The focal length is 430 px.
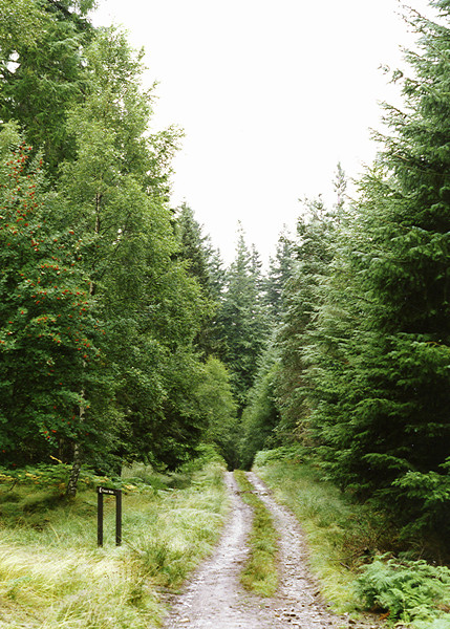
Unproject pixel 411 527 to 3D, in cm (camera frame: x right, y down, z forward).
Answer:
(307, 351, 709)

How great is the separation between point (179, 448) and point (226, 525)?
21.0ft

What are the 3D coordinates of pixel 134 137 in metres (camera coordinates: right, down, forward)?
(-2.92, -5.72, 13.98)

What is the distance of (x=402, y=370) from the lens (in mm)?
7867

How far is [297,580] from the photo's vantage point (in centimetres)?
728

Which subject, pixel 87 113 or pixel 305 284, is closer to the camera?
pixel 87 113

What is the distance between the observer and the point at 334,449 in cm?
1045

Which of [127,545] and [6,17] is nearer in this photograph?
[127,545]

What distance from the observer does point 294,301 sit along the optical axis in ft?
66.0

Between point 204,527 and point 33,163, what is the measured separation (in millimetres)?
9769

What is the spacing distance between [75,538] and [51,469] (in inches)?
169

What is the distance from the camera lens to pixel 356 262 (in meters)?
8.26

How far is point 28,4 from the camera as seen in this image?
10867 mm

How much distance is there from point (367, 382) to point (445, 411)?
144 cm

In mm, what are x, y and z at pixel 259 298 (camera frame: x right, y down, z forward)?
(4823, -2265, 60125)

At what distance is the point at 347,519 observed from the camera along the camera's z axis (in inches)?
420

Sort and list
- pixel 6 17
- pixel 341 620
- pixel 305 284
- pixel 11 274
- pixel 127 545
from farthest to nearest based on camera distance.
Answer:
pixel 305 284, pixel 6 17, pixel 11 274, pixel 127 545, pixel 341 620

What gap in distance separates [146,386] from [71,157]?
9.22 m

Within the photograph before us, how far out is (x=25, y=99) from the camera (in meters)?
15.4

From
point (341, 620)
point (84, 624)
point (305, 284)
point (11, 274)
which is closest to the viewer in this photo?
point (84, 624)

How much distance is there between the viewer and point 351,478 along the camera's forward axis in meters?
9.02

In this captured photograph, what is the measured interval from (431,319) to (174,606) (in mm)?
6284

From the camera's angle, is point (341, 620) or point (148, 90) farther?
point (148, 90)
